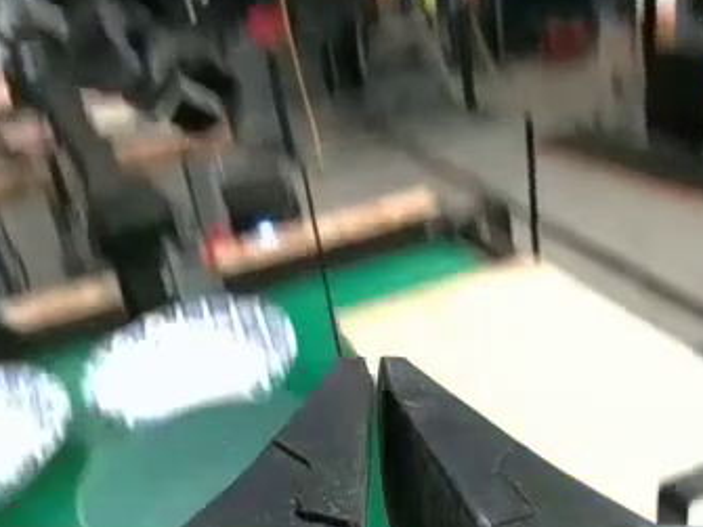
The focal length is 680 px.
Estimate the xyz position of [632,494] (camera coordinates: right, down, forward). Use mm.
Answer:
(138, 114, 338)

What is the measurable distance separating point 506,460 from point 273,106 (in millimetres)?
4812

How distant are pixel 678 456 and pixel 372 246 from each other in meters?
0.477

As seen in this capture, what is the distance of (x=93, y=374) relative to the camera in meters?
0.596

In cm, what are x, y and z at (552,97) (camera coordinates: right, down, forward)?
(135.4, -111.7, 469.2)

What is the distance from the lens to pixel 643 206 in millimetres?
2892

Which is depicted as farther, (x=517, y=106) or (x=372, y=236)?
(x=517, y=106)

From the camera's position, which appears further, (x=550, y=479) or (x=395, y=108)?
(x=395, y=108)

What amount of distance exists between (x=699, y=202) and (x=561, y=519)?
10.241 ft

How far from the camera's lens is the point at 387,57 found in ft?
15.404

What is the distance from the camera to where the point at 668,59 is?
3.577 meters

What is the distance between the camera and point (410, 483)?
83 millimetres

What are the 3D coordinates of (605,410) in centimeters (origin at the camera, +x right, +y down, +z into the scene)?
(14.8, 8.6, 40.1)

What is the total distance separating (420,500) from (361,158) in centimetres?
424.1

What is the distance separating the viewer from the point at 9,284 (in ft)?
5.902

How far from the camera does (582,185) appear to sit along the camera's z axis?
127.37 inches

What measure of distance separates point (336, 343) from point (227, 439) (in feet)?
0.608

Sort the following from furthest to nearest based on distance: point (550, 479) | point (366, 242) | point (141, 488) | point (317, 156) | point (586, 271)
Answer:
point (317, 156)
point (586, 271)
point (366, 242)
point (141, 488)
point (550, 479)

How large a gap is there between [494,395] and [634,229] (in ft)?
8.146

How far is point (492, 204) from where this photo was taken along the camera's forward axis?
2.655ft

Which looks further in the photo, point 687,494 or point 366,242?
point 366,242

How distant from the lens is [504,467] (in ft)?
0.229

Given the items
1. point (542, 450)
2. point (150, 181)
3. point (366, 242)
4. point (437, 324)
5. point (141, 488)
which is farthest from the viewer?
point (366, 242)
